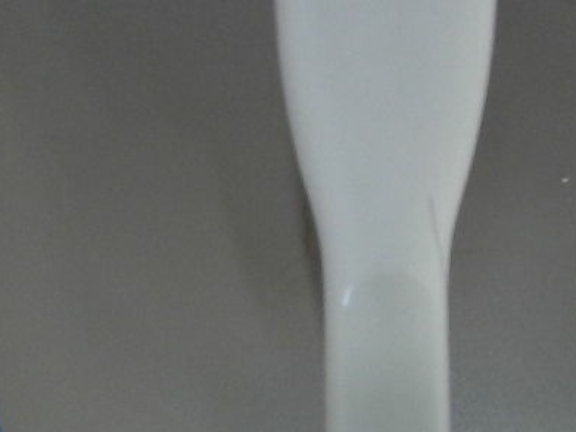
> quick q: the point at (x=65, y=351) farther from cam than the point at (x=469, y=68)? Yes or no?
Yes.
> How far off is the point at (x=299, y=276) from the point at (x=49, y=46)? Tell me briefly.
The point at (x=49, y=46) and the point at (x=299, y=276) are 100 mm apart.
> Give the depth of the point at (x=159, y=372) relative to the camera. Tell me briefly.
The depth of the point at (x=159, y=372) is 227 mm.
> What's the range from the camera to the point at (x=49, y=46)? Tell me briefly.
Measured from the camera, the point at (x=49, y=46) is 200 mm away.
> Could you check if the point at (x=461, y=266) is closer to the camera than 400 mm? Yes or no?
Yes.
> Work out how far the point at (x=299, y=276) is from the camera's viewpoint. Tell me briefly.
The point at (x=299, y=276) has a depth from the camera of 215 mm.
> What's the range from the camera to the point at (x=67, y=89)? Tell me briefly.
Along the camera's viewing axis, the point at (x=67, y=89) is 203 mm out.
